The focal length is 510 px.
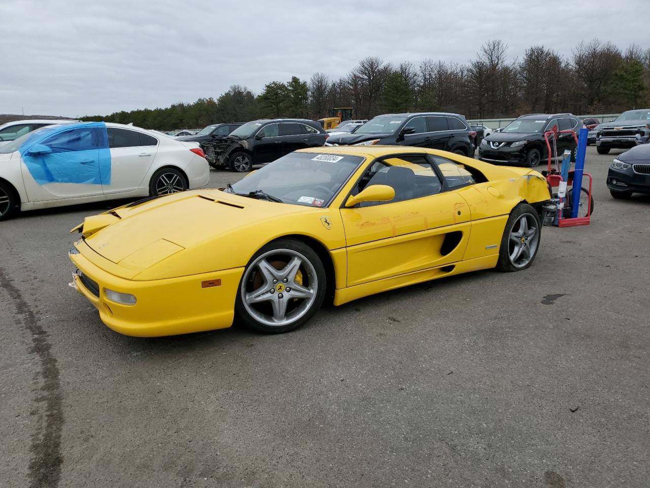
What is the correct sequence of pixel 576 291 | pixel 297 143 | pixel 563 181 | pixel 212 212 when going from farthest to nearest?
pixel 297 143 → pixel 563 181 → pixel 576 291 → pixel 212 212

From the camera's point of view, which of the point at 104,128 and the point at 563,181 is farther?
the point at 104,128

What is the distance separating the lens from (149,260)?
3.20 meters

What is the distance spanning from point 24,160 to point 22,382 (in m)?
5.73

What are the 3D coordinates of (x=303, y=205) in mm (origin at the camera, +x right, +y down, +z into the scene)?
(-166, -295, 3945)

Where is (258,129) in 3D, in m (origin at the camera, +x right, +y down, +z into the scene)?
(-1.93, -3.33, 14.98)

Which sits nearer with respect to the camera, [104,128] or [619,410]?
[619,410]

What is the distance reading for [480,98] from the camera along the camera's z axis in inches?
2378

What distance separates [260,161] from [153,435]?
1317 centimetres

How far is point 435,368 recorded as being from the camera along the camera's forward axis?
317 cm

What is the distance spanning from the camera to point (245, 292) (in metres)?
3.46

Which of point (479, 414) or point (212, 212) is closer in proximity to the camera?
point (479, 414)

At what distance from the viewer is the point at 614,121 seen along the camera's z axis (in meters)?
19.6

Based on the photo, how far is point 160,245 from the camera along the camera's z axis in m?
3.33

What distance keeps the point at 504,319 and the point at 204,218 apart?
2.38m

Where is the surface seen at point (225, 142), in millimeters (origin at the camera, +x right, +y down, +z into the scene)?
(-2933, -2993, 15086)

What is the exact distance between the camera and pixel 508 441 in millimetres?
2451

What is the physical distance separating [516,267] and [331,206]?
7.51 feet

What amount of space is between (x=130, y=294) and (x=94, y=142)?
19.4 ft

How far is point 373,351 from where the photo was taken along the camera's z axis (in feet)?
11.1

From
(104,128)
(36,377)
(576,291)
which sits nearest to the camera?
(36,377)

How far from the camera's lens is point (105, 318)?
3256 mm

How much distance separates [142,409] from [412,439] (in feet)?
4.58
